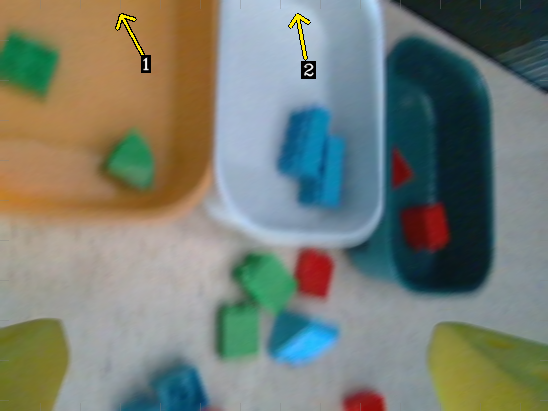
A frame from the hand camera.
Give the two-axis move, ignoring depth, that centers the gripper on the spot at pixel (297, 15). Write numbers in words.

five centimetres right, then six centimetres up

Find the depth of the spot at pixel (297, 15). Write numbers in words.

thirty-eight centimetres

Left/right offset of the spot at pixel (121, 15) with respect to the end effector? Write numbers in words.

ten centimetres left

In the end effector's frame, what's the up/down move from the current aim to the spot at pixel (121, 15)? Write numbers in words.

six centimetres up

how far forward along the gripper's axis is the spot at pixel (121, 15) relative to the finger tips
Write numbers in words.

twenty-six centimetres

